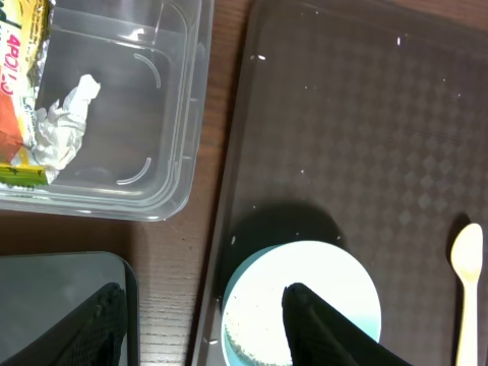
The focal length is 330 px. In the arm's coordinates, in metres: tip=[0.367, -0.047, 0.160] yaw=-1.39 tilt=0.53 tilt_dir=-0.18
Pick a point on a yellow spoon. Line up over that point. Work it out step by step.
Yellow spoon: at (468, 244)
Where the gripper would land: (158, 233)
Error right in the image ~ 0.281 m
Error up in the image ~ -0.014 m
Image right, in the arm's axes = (cos(yaw), sin(yaw)) = (cos(-1.39), sin(-1.39)) = (0.180, -0.984)
Image up, in the arm's axes = (-sin(yaw), cos(yaw)) = (0.984, 0.180)
Move = error right * image right + error up * image up = 0.281 * (0.180, -0.984) + (-0.014) * (0.984, 0.180) = (0.037, -0.279) m
New position = tip + move = (0.367, -0.047) + (0.037, -0.279) = (0.404, -0.326) m
Length of the move = sqrt(0.037**2 + (-0.279)**2) = 0.281 m
Lined up to begin with (within 0.02 m)? 0.281 >= 0.02, so no
